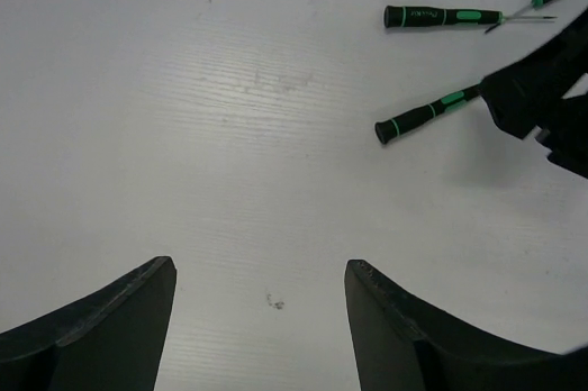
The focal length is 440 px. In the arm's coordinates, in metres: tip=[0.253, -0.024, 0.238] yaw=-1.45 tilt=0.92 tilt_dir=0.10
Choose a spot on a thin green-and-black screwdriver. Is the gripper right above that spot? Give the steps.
Thin green-and-black screwdriver: pixel (398, 16)
Going straight down, the gripper lands at: (264, 245)
Offset right in the image ≈ 0.110 m
Offset up in the image ≈ 0.189 m
Image right, in the arm's axes = (cos(yaw), sin(yaw)) = (cos(-1.45), sin(-1.45)) = (0.121, -0.993)
Image up, in the arm's axes = (-sin(yaw), cos(yaw)) = (0.993, 0.121)
Move = offset right × image right + offset up × image up = 0.110 × (0.121, -0.993) + 0.189 × (0.993, 0.121) = (0.201, -0.086) m
Target = tip + move = (0.253, -0.024) + (0.201, -0.086) = (0.454, -0.110) m
Distance to move = √(0.201² + (-0.086)²) = 0.219 m
Lined up (within 0.02 m)? 0.219 ≥ 0.02, so no
